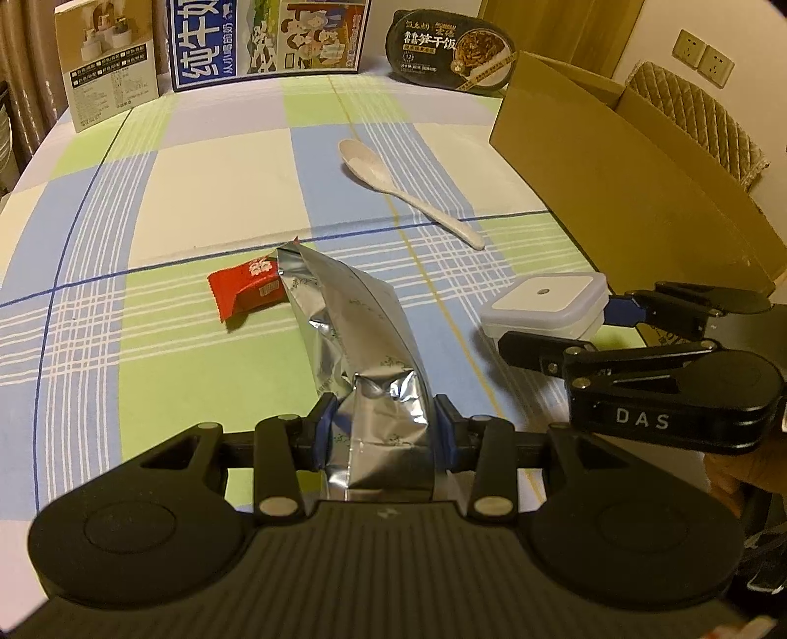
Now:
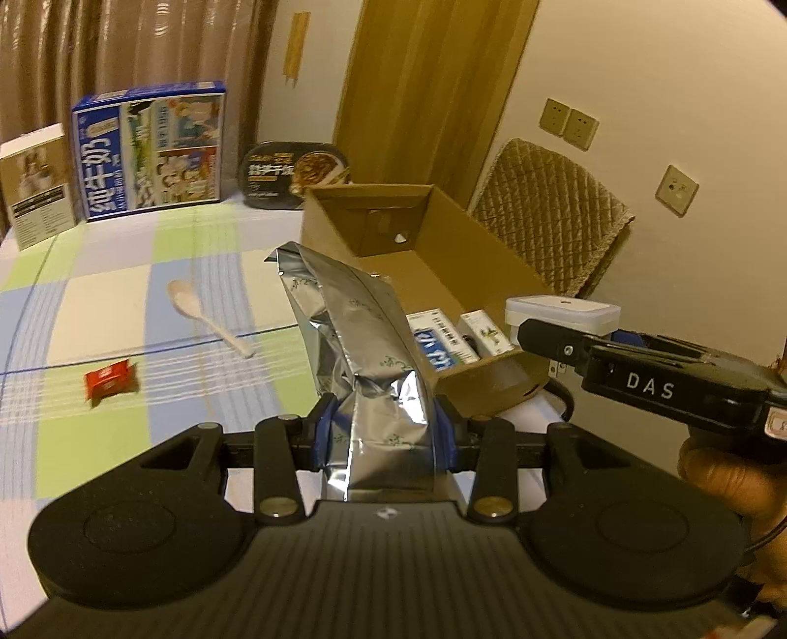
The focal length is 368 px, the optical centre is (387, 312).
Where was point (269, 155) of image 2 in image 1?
[428, 24]
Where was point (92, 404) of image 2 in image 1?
[228, 325]
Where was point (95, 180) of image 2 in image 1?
[193, 36]
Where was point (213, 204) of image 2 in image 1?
[351, 75]
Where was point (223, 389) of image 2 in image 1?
[460, 292]
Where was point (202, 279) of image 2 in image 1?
[374, 148]
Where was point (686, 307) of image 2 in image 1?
out of view
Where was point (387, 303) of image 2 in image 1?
moved
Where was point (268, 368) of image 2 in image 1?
[510, 265]
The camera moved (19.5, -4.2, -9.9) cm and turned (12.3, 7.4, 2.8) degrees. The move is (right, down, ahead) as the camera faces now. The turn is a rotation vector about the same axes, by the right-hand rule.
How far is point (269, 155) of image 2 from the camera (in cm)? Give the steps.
Match in image 1: (428, 24)
Lens distortion: too large to triangulate
Depth ≈ 59.6 cm
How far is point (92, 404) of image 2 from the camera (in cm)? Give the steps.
Match in image 1: (228, 325)
Lens distortion: too large to triangulate
Depth ≈ 29.3 cm
